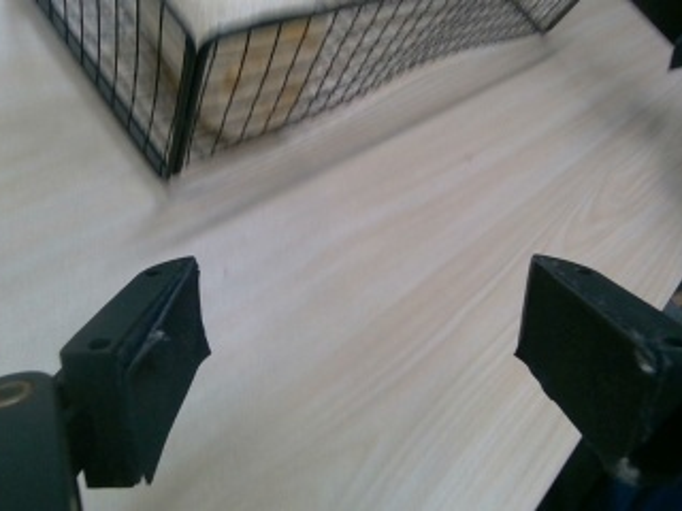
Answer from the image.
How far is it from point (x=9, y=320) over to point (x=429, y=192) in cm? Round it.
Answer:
21 centimetres
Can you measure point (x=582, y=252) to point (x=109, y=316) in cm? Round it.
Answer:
30 centimetres
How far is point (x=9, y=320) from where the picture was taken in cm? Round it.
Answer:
15 centimetres
